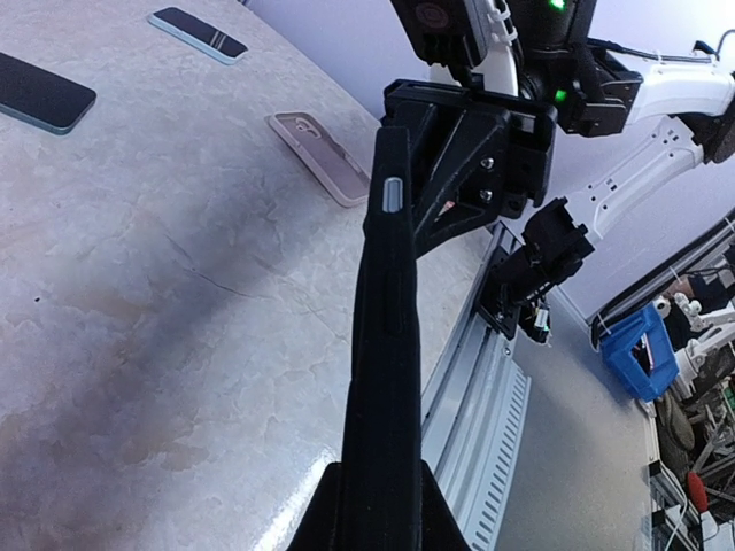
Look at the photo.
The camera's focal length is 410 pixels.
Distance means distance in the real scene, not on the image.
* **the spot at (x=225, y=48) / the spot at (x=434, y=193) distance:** 47 centimetres.
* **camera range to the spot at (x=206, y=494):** 19 centimetres.
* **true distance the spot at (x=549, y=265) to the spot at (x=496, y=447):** 25 centimetres.
